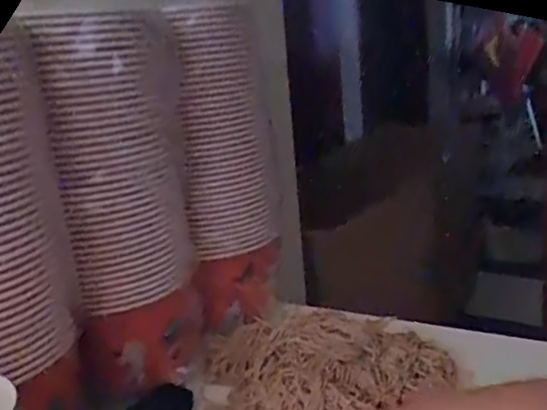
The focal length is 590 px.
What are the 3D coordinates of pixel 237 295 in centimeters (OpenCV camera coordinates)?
(-4.7, 11.8, 76.6)

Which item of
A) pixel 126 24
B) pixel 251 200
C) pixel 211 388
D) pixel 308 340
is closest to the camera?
pixel 126 24

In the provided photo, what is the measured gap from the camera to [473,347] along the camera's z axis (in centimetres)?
77.9

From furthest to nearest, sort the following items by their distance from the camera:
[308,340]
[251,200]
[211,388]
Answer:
1. [251,200]
2. [211,388]
3. [308,340]

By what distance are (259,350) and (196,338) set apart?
81 mm

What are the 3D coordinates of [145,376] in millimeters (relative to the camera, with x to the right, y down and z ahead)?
(-144, 193, 663)

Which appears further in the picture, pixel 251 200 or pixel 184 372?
pixel 251 200

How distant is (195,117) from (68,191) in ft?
0.700

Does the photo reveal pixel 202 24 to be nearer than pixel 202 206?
Yes

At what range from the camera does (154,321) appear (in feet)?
2.110

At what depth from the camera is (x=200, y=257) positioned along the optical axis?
0.736 m

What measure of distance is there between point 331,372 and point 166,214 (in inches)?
9.22

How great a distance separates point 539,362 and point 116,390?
0.530 metres

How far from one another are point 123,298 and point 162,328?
0.059 metres

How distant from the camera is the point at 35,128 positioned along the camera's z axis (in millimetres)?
532

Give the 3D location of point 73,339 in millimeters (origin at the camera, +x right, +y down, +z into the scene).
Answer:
(-189, 127, 555)

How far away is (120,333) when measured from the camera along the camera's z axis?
25.04 inches

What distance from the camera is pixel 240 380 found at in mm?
653

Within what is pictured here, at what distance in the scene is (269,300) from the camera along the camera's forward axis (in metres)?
0.804

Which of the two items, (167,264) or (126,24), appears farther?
(167,264)

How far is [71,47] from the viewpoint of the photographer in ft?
1.710

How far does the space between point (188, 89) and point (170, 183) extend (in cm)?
14.4

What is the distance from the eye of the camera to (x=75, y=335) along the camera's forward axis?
0.561m
